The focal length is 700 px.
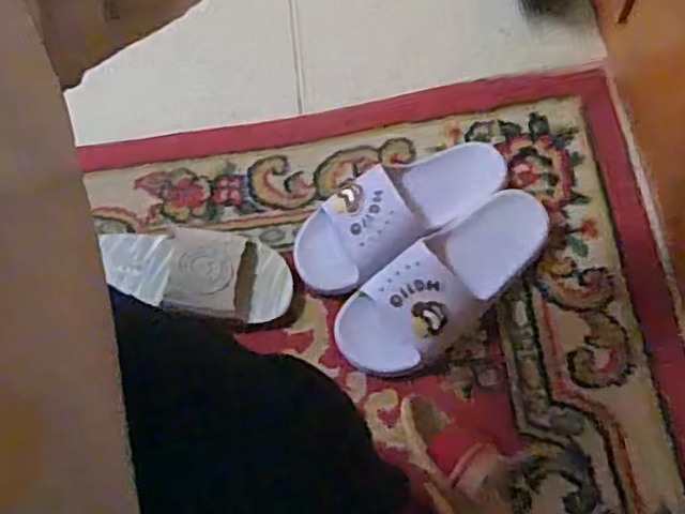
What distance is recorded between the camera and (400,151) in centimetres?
86.5

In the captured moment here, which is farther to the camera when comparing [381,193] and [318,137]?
[318,137]

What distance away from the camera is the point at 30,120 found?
0.24 metres

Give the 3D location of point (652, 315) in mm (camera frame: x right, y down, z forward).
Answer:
(331, 62, 750)

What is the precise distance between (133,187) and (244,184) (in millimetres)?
140

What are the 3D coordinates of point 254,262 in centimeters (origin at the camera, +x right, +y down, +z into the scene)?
(-10.2, 0.7, 80.8)

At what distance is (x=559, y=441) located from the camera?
726 mm

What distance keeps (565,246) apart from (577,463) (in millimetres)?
238

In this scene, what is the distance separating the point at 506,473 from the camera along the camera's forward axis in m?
0.72

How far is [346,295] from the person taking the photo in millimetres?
789

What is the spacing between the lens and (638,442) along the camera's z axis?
714 millimetres

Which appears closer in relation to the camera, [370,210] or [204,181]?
[370,210]

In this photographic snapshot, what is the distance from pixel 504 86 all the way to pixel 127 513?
0.73 m

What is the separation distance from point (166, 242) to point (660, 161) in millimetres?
618

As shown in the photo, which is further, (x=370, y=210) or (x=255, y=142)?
(x=255, y=142)

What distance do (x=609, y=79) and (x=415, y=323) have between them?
1.302 feet

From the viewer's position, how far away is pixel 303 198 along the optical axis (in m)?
0.86

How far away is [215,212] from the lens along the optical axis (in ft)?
2.84

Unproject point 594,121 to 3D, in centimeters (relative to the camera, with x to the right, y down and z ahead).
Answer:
(30.1, -16.2, 83.9)

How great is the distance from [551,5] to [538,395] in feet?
1.63

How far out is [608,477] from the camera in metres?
0.71
